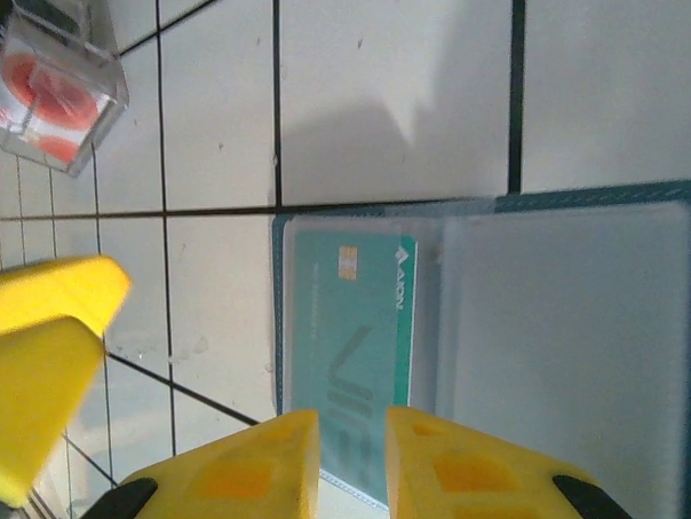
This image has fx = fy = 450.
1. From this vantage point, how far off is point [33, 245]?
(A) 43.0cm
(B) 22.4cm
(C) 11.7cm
A
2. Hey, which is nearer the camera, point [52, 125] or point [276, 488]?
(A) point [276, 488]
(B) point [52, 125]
A
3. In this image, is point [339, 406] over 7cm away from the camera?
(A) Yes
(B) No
A
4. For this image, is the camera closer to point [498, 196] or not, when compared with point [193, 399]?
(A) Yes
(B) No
A
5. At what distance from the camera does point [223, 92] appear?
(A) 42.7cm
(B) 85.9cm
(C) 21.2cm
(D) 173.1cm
C
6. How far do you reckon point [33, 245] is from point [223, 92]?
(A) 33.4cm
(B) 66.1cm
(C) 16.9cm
A
